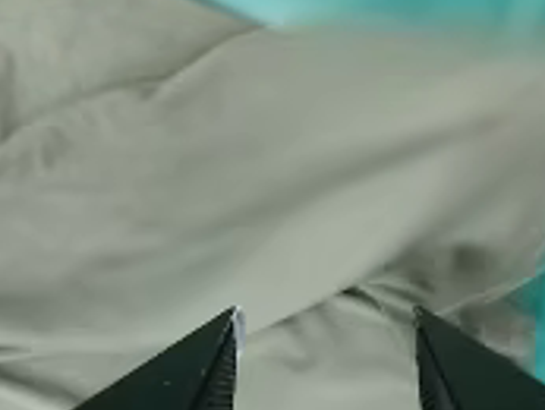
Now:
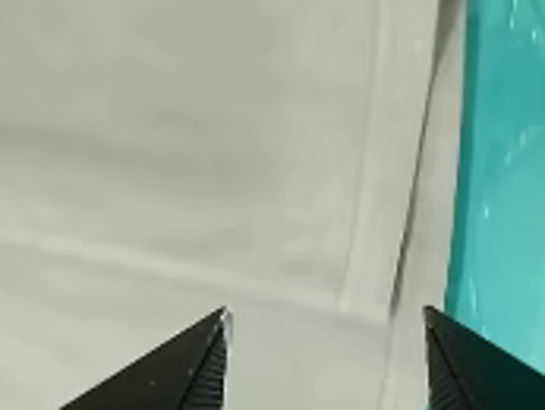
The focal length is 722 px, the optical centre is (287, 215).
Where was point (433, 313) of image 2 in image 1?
on the gripper
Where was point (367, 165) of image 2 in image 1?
hidden
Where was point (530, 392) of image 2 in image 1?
on the gripper
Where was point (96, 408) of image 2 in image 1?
on the gripper
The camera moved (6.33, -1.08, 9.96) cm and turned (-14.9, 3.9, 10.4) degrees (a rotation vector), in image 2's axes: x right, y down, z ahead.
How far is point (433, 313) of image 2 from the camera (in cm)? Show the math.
In image 1: it moves with the camera, so can't triangulate
Depth by eye ≈ 16.0 cm
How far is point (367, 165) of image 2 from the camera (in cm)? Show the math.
In image 1: hidden, so can't triangulate
Depth by eye ≈ 26.8 cm
